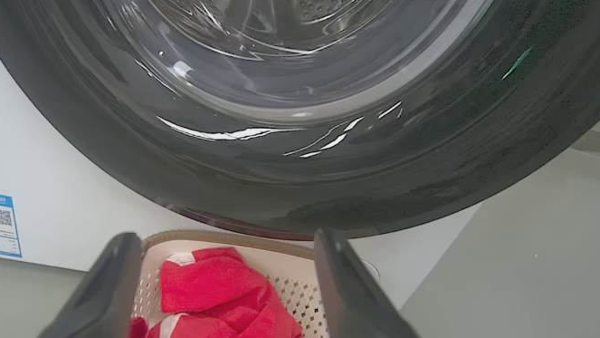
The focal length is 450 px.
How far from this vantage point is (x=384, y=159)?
0.398 metres

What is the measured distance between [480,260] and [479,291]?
3.26 inches

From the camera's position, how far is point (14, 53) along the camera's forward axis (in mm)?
320

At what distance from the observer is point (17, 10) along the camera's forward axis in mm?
304

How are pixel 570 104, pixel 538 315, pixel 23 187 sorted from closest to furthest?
pixel 570 104 < pixel 23 187 < pixel 538 315

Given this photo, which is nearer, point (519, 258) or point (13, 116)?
point (13, 116)

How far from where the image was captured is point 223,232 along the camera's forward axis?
0.501m

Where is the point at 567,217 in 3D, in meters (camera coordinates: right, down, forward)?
(0.580, 0.105, 1.054)

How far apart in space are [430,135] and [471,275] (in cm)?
49.6

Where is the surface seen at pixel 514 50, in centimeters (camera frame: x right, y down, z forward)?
(15.5, -8.7, 34.8)

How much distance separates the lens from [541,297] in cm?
80.8

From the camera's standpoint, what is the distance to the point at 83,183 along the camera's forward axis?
1.467 ft

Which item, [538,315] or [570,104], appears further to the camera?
[538,315]

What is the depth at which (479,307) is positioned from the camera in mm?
740

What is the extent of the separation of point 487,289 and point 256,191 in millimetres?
542

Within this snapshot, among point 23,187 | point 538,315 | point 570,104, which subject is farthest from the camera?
point 538,315

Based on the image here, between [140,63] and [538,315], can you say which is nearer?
[140,63]

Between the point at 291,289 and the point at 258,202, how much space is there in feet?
0.574

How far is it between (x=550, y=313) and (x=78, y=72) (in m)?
0.801

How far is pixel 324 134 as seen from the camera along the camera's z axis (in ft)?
1.283

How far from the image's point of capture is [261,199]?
0.411m

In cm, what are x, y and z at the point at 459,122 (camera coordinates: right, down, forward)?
(12.6, -3.7, 37.8)

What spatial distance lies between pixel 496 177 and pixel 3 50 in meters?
0.398
